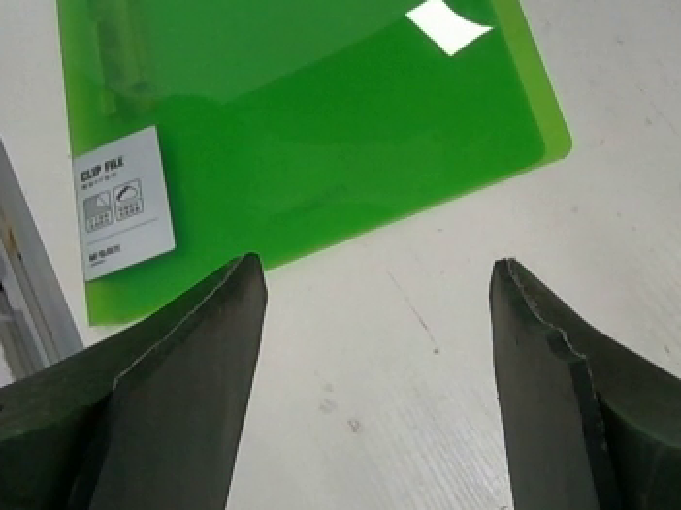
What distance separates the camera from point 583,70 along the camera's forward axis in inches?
12.59

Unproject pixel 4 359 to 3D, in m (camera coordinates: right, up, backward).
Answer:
(-0.176, -0.054, -0.421)

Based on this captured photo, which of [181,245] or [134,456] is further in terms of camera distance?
[181,245]

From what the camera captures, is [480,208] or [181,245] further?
[181,245]

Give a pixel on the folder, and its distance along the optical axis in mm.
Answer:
[274, 8], 397 mm

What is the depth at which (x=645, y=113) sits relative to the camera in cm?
30.4

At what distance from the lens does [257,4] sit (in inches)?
15.86

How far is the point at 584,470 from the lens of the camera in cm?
7.5

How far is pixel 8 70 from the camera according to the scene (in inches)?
18.79

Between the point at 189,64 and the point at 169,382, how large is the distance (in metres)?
0.343

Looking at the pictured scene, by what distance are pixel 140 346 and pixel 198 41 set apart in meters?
0.341

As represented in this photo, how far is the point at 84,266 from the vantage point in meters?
0.397

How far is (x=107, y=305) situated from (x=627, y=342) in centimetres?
24.8

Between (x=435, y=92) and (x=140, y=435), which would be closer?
(x=140, y=435)

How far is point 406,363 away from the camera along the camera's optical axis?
12.93 inches

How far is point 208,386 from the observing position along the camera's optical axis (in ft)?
0.374

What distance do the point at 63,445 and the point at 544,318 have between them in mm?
67

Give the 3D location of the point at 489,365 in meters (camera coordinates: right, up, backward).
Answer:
(0.062, -0.045, -0.313)
